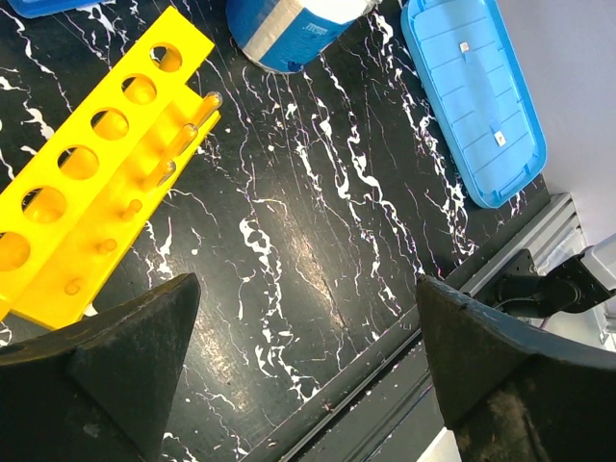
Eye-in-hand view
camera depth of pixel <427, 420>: 480 millimeters
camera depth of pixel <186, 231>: 346 millimeters
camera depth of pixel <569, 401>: 61 millimeters
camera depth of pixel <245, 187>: 382 millimeters
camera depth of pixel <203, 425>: 340 millimeters
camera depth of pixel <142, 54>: 252 millimeters
